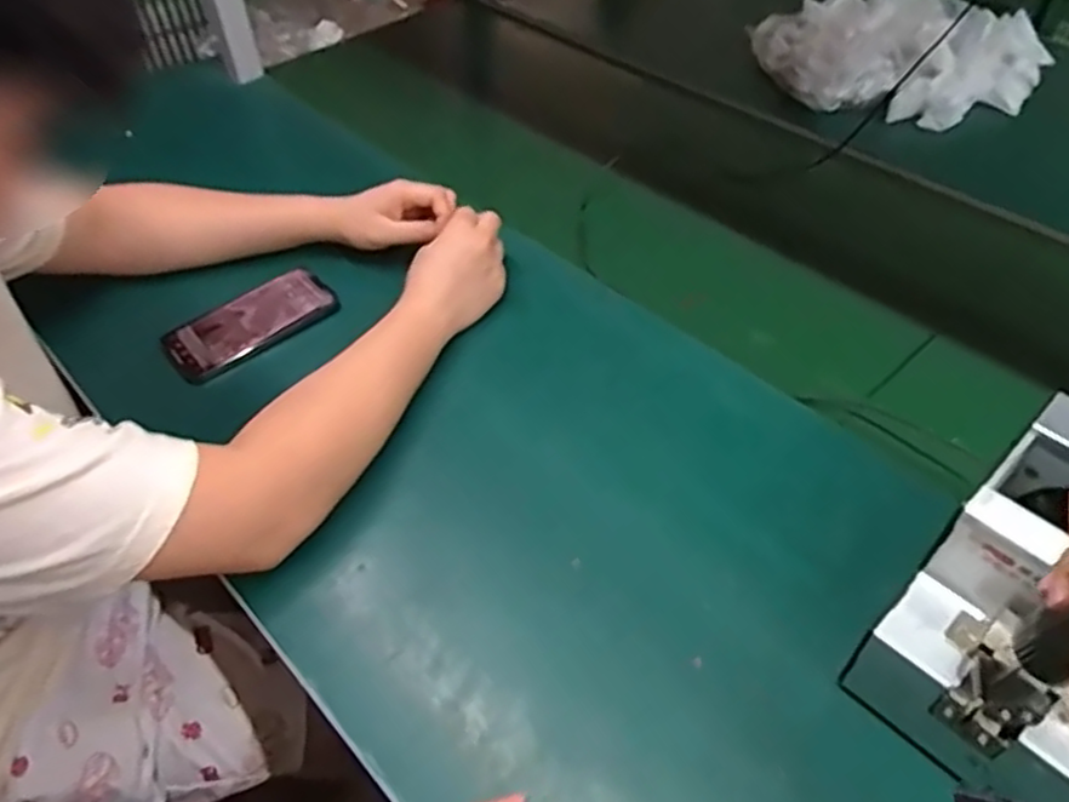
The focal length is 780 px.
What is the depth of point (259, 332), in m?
0.763
